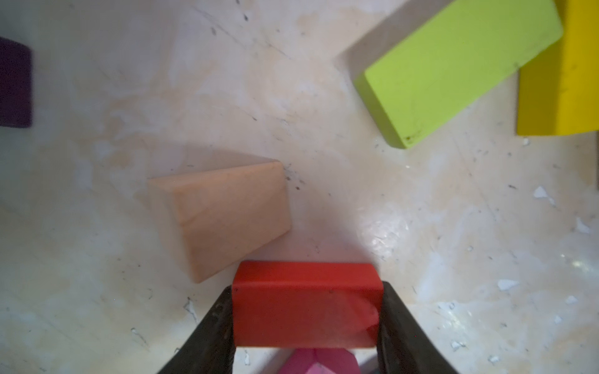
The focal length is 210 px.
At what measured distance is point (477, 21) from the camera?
6.6 centimetres

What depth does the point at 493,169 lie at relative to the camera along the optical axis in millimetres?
90

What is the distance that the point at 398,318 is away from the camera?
7.2 centimetres

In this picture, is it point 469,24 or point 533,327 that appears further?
point 533,327

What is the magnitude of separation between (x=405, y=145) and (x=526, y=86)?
0.182 feet

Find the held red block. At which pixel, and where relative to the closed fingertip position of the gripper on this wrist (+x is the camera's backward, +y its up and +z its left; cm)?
(304, 307), offset (1.2, 0.3, -0.1)

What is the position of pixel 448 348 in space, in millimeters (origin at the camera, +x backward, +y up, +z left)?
(-108, -82, -75)

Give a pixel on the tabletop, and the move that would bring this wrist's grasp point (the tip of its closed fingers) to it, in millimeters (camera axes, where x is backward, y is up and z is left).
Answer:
(421,242), offset (-1, 23, -55)

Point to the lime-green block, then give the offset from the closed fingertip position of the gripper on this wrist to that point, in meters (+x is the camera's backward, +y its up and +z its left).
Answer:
[460,67], offset (0.027, 0.085, -0.052)

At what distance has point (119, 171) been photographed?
8.6 cm

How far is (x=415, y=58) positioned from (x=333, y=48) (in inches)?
1.15

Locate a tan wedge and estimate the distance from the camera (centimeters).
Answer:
(223, 217), 6.9 centimeters

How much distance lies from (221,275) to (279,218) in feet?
0.130

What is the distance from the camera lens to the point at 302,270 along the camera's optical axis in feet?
0.295

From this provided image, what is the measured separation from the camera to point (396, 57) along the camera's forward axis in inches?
2.65

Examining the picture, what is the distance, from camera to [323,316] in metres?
0.084

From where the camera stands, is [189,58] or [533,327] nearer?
[189,58]

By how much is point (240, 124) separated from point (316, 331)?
0.084m

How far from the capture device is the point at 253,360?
106mm

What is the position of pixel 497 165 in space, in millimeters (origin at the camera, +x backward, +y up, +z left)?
(-90, 5, -84)
